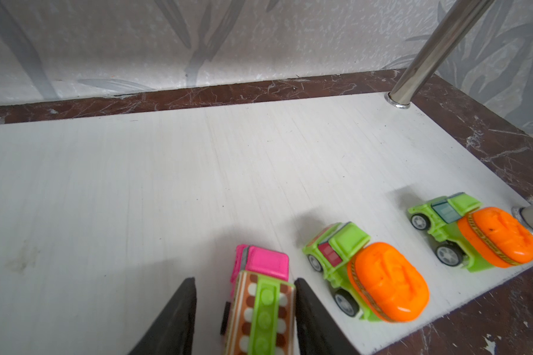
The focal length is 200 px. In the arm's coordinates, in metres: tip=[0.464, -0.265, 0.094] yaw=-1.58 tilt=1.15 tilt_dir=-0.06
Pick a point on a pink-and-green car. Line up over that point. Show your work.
Pink-and-green car: pixel (267, 264)
Going straight down, the gripper lands at: (246, 291)
Offset right in the picture ≈ 0.008 m
Offset up in the picture ≈ 0.009 m
Picture right, in the arm's axes = (cos(yaw), sin(yaw)) = (cos(-1.58), sin(-1.58)) = (-0.009, -1.000)
Picture up, in the arm's axes = (-sin(yaw), cos(yaw)) = (1.000, -0.009)
Move = offset right × picture right + offset up × picture up = 0.008 × (-0.009, -1.000) + 0.009 × (1.000, -0.009) = (0.009, -0.008) m
Target = tip + move = (0.464, -0.265) + (0.009, -0.008) = (0.473, -0.273) m
Length of the move = √(0.009² + (-0.008)²) = 0.012 m
Lined up already (within 0.02 m)? 0.012 < 0.02, so yes
